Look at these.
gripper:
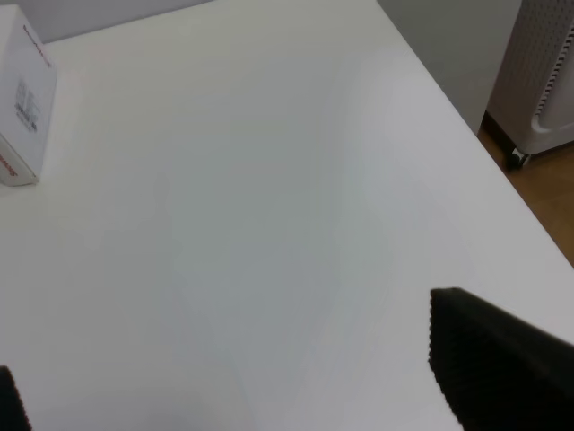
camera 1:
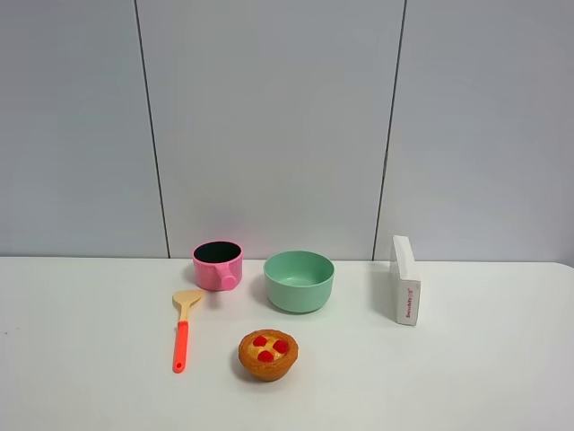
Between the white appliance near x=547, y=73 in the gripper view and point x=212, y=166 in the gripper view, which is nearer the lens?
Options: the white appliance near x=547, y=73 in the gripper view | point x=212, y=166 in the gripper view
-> point x=212, y=166 in the gripper view
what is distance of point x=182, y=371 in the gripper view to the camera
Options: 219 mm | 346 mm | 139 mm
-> 346 mm
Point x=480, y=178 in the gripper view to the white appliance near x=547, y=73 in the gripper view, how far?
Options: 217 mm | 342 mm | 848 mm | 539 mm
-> 848 mm
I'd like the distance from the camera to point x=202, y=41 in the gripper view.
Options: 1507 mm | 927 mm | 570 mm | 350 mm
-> 570 mm
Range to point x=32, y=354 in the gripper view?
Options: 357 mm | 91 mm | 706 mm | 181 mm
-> 357 mm
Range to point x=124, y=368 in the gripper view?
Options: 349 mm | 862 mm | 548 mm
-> 349 mm
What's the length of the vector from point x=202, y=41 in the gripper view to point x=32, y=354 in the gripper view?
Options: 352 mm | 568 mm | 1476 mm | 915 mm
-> 352 mm
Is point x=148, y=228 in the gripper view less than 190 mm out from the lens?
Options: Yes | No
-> No
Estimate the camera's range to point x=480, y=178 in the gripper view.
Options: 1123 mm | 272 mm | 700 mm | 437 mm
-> 437 mm
